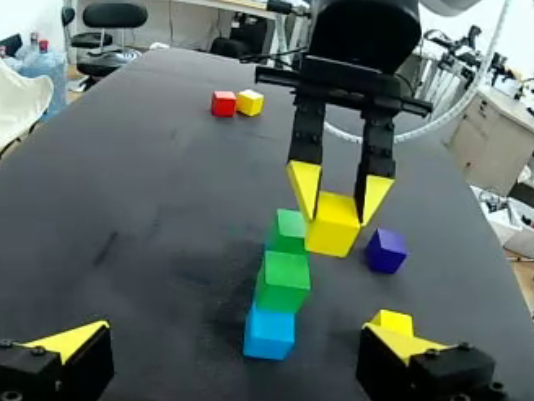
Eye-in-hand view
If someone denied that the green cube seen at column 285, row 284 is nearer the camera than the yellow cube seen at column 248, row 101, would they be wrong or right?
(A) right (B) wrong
(B)

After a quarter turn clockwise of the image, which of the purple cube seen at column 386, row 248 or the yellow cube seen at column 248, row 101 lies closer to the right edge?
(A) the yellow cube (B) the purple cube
(A)

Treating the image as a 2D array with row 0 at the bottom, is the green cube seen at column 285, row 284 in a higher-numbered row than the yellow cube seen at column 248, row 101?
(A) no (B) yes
(A)

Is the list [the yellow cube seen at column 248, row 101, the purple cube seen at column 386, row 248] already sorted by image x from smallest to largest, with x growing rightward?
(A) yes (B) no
(A)

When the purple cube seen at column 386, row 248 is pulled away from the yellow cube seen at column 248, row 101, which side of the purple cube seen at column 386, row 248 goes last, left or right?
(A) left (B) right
(A)

